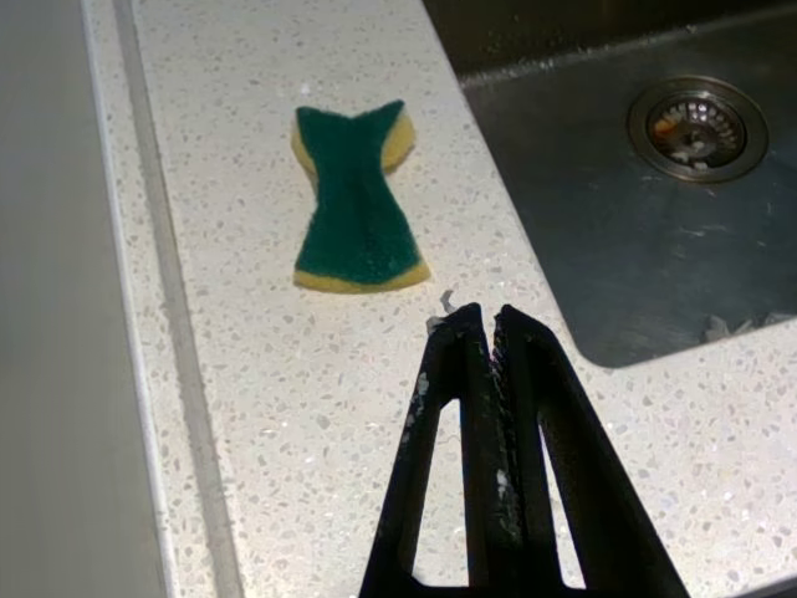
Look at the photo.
Left/right direction to push the sponge to the drain: right.
The drain is the target; the vertical direction the sponge needs to travel in the image is up.
Distance to the camera of the drain, compared with the sponge: farther.
